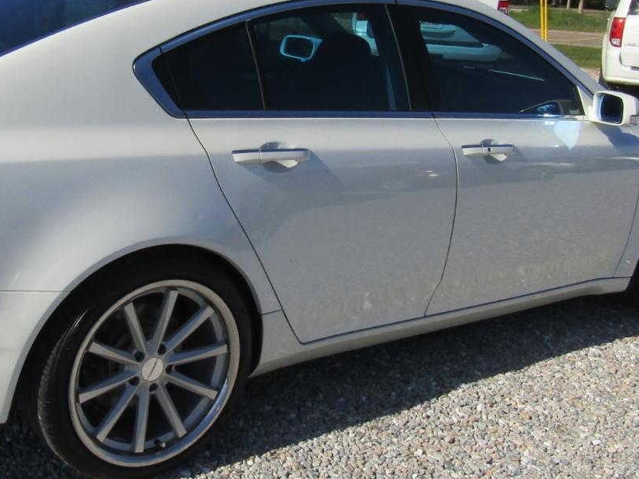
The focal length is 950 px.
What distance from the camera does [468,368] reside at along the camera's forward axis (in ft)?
13.2

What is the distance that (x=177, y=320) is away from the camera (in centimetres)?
293

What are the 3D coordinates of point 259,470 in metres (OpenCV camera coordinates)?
(-0.20, 0.74, 3.10)

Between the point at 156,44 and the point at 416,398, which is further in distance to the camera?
the point at 416,398

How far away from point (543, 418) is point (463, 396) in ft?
0.97

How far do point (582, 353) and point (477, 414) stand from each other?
2.80 feet

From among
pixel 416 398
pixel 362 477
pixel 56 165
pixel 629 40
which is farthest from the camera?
pixel 629 40

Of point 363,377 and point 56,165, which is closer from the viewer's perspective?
point 56,165

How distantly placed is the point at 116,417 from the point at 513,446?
1408 mm

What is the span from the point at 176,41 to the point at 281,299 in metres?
0.88

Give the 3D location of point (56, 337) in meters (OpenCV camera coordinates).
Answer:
(-0.72, 0.27, 2.58)

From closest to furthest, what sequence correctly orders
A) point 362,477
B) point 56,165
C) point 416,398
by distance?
1. point 56,165
2. point 362,477
3. point 416,398

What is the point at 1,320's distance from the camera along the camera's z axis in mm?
2473

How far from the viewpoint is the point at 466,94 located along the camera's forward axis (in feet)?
12.2

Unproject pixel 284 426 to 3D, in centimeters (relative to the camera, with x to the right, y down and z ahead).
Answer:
(-13, 65, 339)

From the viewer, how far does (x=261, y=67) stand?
3.07 meters

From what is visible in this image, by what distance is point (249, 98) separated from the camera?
3013 mm

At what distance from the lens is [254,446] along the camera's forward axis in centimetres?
324

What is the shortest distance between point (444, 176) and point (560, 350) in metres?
1.24

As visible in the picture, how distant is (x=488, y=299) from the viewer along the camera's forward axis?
3819 millimetres

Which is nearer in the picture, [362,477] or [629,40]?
[362,477]

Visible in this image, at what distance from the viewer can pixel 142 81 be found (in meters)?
2.76

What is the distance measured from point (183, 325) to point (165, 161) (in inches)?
20.8
